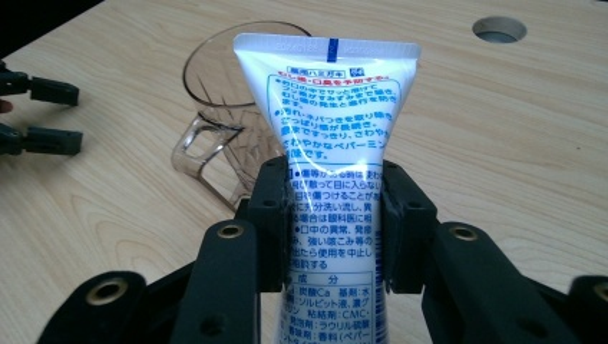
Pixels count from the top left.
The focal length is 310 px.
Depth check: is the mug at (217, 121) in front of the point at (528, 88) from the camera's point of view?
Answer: yes
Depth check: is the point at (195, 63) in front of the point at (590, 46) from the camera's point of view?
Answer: yes
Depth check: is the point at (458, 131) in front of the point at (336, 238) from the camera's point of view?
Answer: no
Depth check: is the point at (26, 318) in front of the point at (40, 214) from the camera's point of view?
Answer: yes
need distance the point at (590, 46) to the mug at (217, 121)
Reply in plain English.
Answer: The distance is about 34.2 cm.
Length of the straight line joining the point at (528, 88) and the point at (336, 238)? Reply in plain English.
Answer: Just about 27.4 cm.
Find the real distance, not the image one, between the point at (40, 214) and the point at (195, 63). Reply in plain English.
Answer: Approximately 20.3 cm.
